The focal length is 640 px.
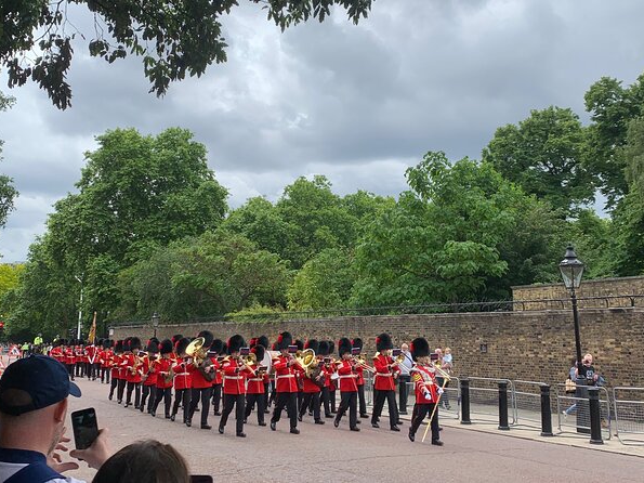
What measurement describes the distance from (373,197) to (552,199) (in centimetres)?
2606

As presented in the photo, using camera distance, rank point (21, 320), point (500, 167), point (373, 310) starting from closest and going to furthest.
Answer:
point (373, 310) → point (500, 167) → point (21, 320)

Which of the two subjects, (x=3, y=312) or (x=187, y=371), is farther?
(x=3, y=312)

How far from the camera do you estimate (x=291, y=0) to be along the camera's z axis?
23.4 feet

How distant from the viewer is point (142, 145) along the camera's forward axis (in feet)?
152

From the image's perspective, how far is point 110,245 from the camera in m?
45.2

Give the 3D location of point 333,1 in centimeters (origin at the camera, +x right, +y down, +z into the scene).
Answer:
(13, -267, 717)

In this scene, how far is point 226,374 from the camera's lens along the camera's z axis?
43.1 feet

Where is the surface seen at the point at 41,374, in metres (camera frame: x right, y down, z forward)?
(-1.10, 0.52, 2.53)

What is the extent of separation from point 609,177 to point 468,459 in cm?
3381

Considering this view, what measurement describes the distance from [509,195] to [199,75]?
22806mm

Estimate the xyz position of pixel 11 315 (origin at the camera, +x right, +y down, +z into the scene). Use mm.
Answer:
(-33983, 8111, 70374)

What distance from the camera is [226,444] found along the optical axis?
11578mm

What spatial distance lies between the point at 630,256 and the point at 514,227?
29.2 ft

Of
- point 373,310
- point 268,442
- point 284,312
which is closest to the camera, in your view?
point 268,442

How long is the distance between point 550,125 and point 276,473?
40964 millimetres

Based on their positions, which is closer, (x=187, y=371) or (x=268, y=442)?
(x=268, y=442)

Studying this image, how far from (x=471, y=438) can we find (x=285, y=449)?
13.7ft

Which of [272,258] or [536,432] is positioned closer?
[536,432]

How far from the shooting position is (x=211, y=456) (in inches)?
403

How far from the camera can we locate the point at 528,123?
44.3m

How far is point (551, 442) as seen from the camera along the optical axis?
12547 millimetres

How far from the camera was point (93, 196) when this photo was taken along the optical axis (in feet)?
145
